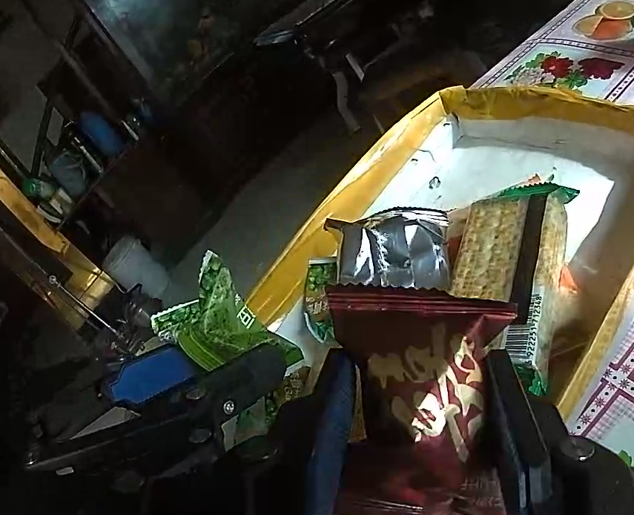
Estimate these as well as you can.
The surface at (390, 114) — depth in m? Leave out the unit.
1.66

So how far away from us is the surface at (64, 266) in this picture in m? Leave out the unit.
2.64

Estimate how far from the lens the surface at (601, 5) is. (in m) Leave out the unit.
0.34

